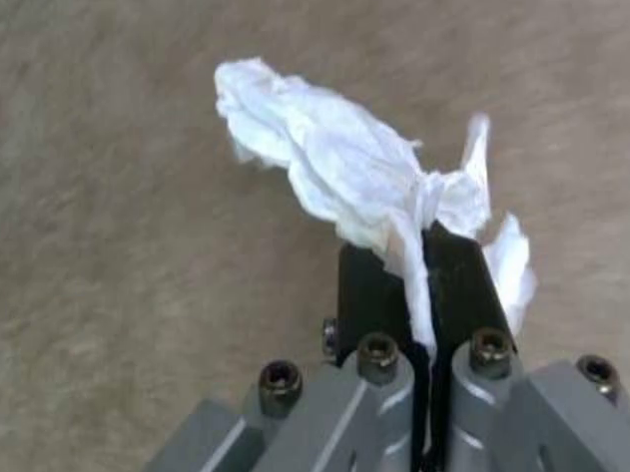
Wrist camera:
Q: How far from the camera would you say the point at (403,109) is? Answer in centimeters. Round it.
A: 16 cm.
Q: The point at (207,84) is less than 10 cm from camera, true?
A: Nope.
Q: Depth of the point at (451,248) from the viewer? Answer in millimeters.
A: 121 mm.
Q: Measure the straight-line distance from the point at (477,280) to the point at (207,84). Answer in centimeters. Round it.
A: 9 cm.
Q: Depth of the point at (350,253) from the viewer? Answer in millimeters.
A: 125 mm.
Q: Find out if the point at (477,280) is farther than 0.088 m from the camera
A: Yep.
